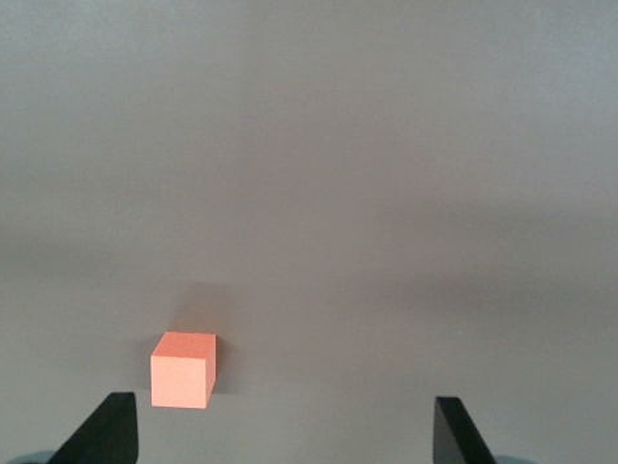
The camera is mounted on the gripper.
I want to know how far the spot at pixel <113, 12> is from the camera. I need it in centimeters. About 50.9 centimeters from the camera.
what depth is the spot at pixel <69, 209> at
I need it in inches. About 22.3 inches from the camera.
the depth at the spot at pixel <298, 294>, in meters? 0.596 meters from the camera.
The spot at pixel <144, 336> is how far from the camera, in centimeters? Looks like 61.1 centimeters.
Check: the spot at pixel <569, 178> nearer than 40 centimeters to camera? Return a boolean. false
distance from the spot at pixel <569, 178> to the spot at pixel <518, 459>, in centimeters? My estimate is 37.6 centimeters.
